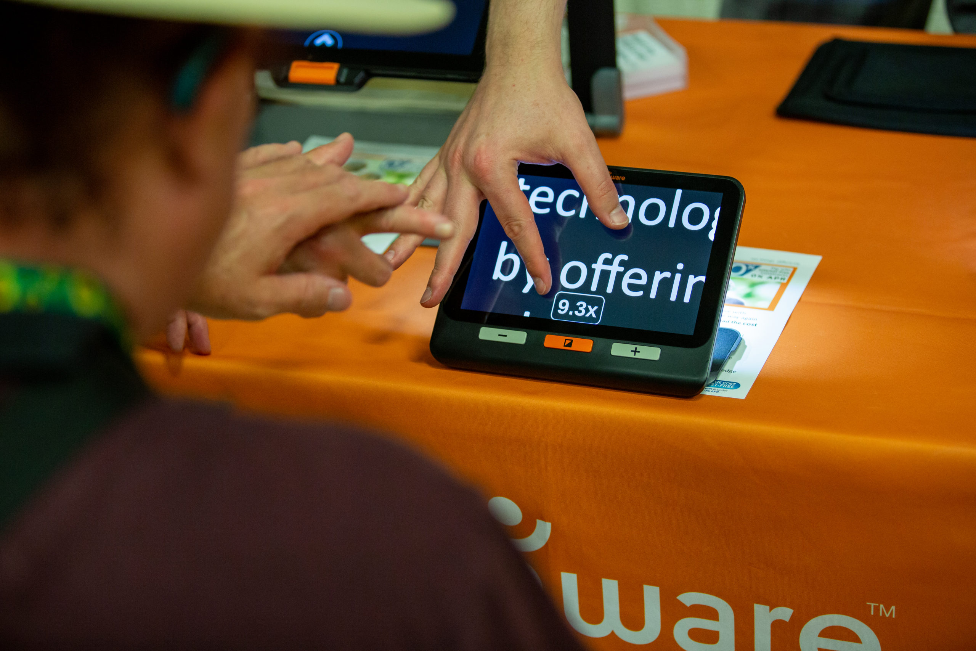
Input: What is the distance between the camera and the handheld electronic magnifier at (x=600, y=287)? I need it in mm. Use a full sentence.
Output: Seen from the camera, the handheld electronic magnifier at (x=600, y=287) lies at a depth of 859 millimetres.
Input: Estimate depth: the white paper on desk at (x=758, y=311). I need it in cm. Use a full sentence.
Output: The estimated depth of the white paper on desk at (x=758, y=311) from the camera is 89.7 centimetres.
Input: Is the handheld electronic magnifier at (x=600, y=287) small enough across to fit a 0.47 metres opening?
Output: Yes.
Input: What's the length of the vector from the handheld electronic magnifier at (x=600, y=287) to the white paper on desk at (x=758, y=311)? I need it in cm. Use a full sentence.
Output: The real-world distance between the handheld electronic magnifier at (x=600, y=287) and the white paper on desk at (x=758, y=311) is approximately 12.3 centimetres.
